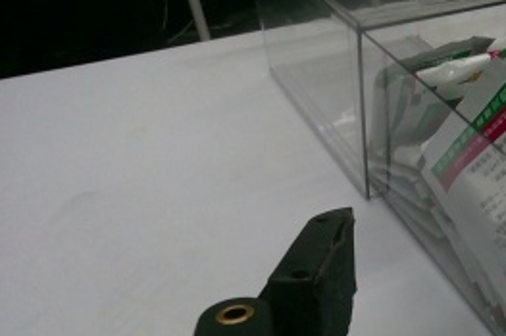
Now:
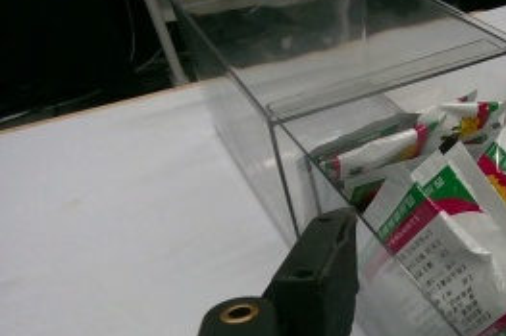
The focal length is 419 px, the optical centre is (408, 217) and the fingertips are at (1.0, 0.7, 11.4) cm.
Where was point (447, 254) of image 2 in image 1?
out of view
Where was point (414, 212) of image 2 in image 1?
out of view
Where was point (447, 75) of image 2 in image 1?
out of view
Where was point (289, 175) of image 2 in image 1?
[367, 92]
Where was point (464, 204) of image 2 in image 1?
out of view
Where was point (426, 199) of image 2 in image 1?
out of view
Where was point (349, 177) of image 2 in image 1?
[427, 91]
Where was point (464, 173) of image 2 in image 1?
out of view
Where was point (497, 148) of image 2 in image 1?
out of view
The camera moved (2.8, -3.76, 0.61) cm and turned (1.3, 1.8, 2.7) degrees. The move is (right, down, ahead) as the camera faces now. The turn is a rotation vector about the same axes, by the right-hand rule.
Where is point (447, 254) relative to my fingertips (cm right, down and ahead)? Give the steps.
Match in image 1: out of view, so can't triangulate
Depth by eye: about 15.2 cm
Right of the camera = (x - centre x) * depth / focal length = (447 - 408) * 15.2 / 419 = 1.4 cm
Down from the camera = (y - centre y) * depth / focal length = (254 - 217) * 15.2 / 419 = 1.3 cm
Offset = (right, down, depth) - fingertips = (1.4, 1.3, 15.2) - (1.0, 0.7, 11.4) = (0.4, 0.6, 3.8) cm
Between the fingers? no
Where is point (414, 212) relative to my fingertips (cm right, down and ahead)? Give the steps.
Match in image 1: out of view, so can't triangulate
Depth by eye: about 15.2 cm
Right of the camera = (x - centre x) * depth / focal length = (414 - 408) * 15.2 / 419 = 0.2 cm
Down from the camera = (y - centre y) * depth / focal length = (212 - 217) * 15.2 / 419 = -0.2 cm
Offset = (right, down, depth) - fingertips = (0.2, -0.2, 15.2) - (1.0, 0.7, 11.4) = (-0.8, -0.9, 3.8) cm
Between the fingers? no
